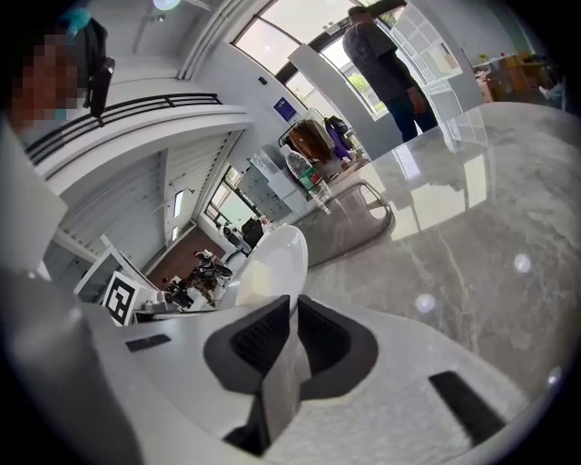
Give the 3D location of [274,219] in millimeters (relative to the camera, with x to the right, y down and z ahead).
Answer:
(-497, -215, 3831)

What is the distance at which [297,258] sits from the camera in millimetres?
137

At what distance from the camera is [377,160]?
412 mm

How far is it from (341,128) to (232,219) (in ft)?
14.847

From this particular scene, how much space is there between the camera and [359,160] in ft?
7.328

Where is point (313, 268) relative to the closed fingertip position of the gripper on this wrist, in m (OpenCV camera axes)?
(0.049, 0.028, 0.152)

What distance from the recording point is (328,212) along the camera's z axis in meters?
0.390

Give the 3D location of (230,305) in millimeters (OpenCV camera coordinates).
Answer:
(-200, 254, 383)

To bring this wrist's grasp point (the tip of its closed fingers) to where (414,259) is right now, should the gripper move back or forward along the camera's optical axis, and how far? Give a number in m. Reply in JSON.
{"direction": "forward", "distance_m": 0.024}

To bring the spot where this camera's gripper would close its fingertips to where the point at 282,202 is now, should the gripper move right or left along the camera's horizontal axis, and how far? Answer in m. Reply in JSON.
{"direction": "left", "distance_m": 0.229}

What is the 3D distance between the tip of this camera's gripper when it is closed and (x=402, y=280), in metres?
0.136

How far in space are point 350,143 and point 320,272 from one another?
2.849 metres

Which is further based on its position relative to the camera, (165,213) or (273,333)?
(165,213)

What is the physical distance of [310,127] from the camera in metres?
2.239

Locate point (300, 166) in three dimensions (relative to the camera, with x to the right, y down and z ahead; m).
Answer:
(0.028, -0.192, 0.414)

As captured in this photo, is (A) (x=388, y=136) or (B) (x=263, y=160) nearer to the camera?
(A) (x=388, y=136)

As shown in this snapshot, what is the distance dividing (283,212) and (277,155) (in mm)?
1436

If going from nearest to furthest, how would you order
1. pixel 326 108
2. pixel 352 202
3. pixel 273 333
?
1. pixel 273 333
2. pixel 352 202
3. pixel 326 108

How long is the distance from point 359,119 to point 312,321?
175.6cm

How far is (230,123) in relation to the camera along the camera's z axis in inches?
89.12

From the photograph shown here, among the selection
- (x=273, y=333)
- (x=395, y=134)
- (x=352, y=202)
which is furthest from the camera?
(x=395, y=134)

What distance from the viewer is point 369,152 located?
1.304 m

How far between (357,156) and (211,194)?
477.8 centimetres

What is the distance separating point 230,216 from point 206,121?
11.603 feet

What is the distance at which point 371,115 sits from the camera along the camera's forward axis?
1075mm

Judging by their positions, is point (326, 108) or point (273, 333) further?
point (326, 108)

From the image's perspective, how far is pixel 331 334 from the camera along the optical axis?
6.4 cm
